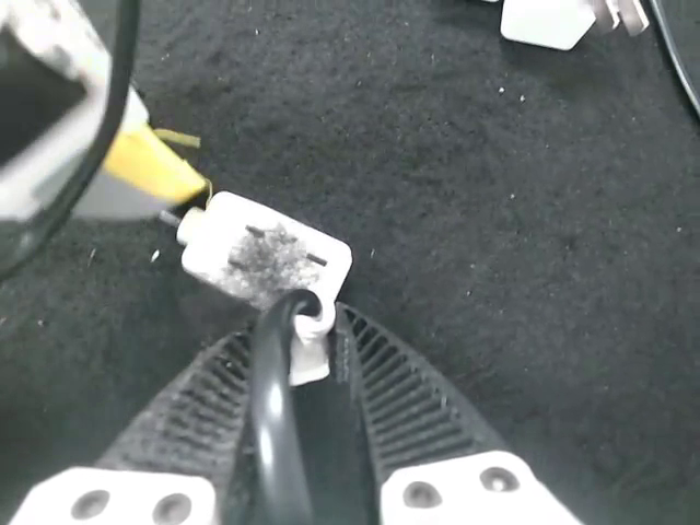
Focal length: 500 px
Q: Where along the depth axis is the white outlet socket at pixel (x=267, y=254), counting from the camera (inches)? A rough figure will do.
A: approx. 6 in
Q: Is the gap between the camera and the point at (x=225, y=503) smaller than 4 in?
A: yes
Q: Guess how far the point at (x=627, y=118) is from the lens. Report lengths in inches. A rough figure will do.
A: approx. 7 in
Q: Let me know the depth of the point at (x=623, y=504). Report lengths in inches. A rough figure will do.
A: approx. 6 in
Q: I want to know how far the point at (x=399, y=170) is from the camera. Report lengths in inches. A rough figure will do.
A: approx. 7 in
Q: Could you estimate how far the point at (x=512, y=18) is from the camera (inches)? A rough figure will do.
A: approx. 7 in
